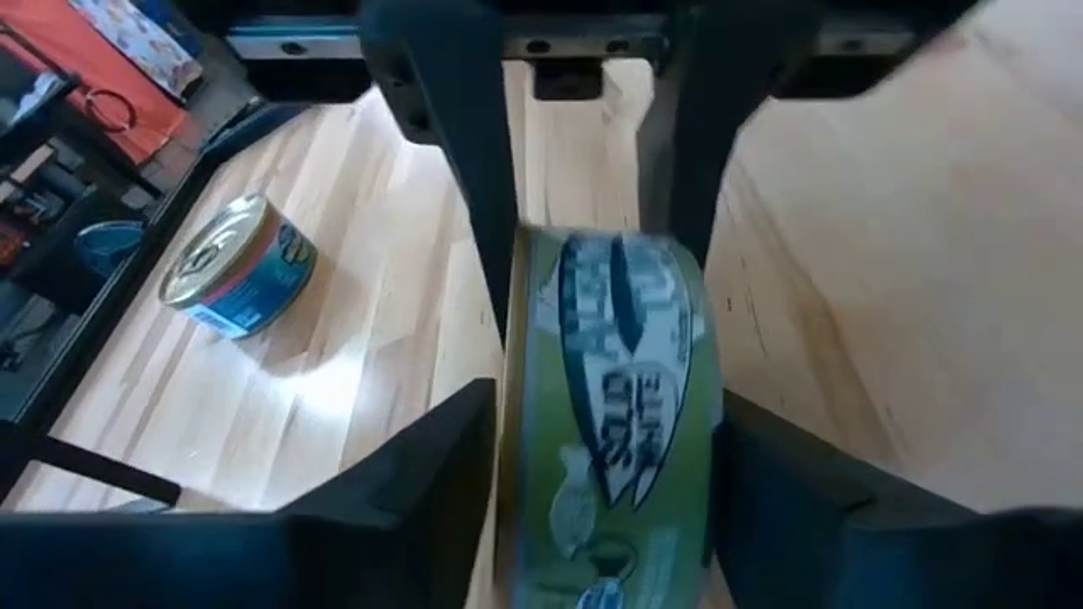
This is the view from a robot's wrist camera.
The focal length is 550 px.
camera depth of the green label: 8 cm
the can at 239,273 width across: 7 cm
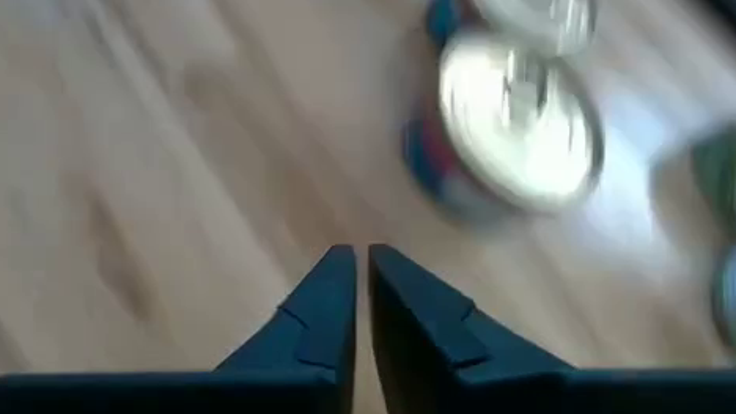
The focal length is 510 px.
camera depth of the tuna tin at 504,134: 22 cm
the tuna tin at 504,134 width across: 8 cm
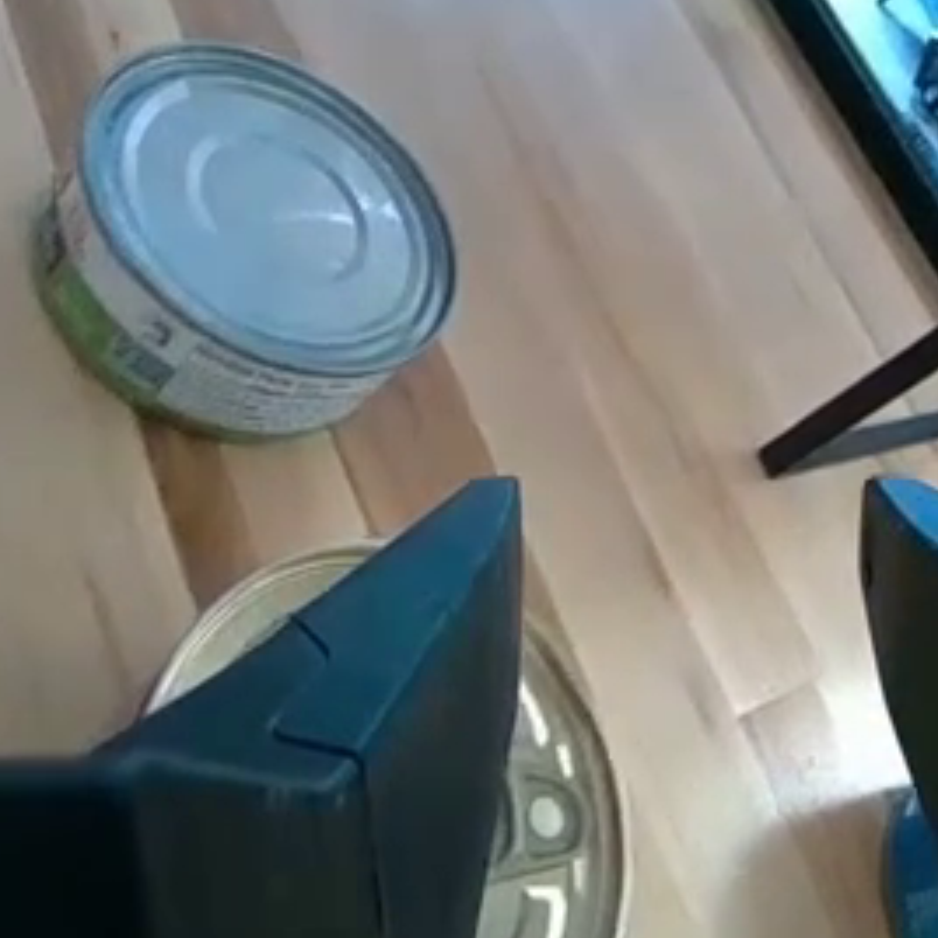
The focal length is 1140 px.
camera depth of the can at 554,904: 18 cm
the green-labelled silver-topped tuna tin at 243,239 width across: 8 cm
